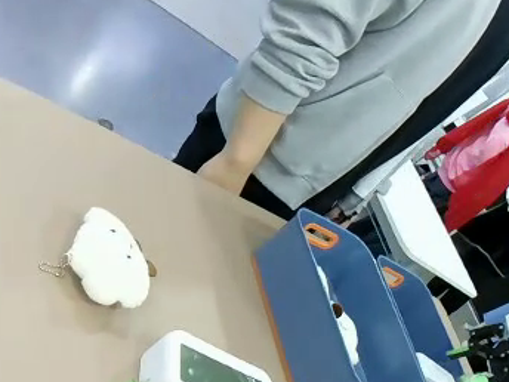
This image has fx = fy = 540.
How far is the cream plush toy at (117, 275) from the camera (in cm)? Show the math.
Real size ≈ 9.0 cm
Endpoints: (81, 227), (139, 304)
Size in pixels = √((139 − 81)² + (304 − 227)²) = 96 px
Depth = focal length × real size / size in pixels = 540 × 9.0 / 96 = 50.6 cm
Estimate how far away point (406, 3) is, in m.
0.665
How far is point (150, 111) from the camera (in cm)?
223.0
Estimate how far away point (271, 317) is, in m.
0.694
